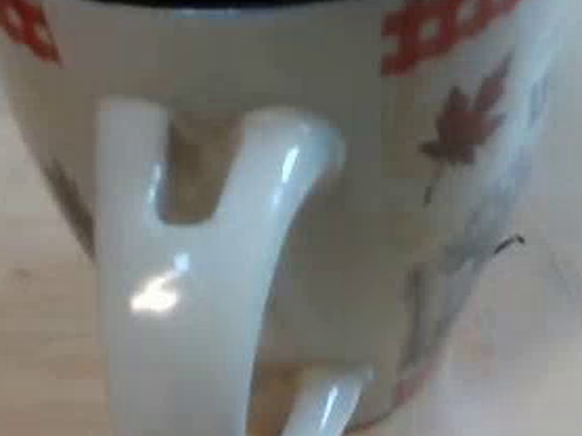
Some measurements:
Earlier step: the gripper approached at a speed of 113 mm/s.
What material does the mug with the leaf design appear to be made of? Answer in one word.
Ceramic
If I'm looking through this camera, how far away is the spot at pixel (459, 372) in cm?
22.4 cm
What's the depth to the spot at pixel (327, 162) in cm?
15.0 cm
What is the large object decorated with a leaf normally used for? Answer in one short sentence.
It is normally used for drinking beverages such as coffee or tea.
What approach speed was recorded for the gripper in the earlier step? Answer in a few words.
113 mm/s
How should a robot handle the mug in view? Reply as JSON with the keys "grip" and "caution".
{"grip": "firm but gentle", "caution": "keep it upright and avoid knocking it, as it could chip or spill"}
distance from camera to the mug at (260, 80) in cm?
14.2 cm
